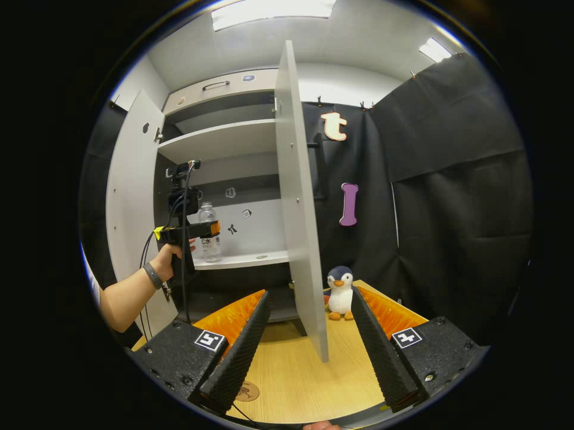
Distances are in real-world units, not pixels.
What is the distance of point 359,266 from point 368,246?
0.16 meters

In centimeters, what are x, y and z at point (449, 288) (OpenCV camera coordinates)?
(87.1, 43.4, 56.8)

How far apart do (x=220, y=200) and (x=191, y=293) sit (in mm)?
540

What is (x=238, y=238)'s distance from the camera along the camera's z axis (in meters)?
0.82

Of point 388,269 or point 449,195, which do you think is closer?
point 449,195

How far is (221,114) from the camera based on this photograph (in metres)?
0.59

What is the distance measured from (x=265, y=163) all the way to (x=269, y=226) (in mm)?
329

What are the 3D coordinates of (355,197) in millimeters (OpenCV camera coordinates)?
(408, -126, 1036)

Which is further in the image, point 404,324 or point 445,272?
point 445,272

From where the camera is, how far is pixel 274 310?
507mm

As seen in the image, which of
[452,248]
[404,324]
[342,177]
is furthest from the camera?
[342,177]

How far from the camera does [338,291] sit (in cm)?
57.8

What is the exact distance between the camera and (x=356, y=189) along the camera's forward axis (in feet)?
3.38

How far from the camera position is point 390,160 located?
0.97 metres

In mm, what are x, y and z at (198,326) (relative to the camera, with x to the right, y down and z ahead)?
(-58, 75, 77)

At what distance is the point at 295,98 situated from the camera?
9.37 inches

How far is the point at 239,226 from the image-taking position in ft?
2.68

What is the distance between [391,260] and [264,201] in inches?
37.23

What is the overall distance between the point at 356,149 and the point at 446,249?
873 mm

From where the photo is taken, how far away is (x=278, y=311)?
503 mm

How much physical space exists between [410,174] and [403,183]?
10.0 cm

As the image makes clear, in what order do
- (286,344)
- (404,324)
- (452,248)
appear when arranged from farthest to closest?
(452,248)
(286,344)
(404,324)

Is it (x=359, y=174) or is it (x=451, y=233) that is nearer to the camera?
(x=451, y=233)
